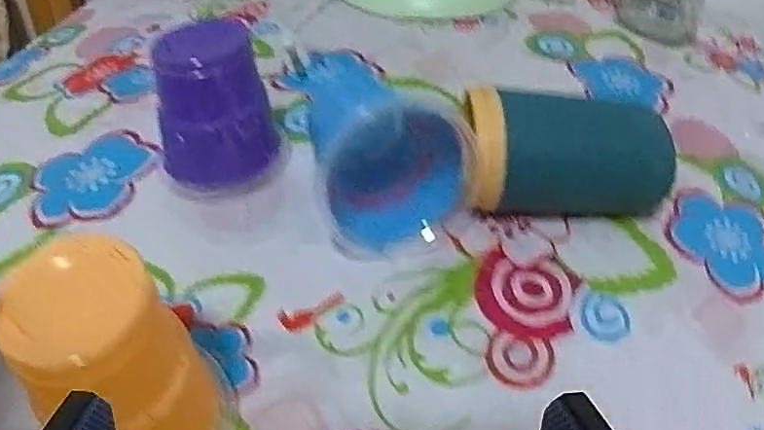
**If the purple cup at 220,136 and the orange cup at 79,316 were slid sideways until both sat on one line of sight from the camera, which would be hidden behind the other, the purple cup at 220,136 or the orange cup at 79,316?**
the purple cup

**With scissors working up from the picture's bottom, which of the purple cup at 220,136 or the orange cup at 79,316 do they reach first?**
the orange cup

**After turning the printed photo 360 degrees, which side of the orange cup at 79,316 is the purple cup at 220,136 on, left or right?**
right

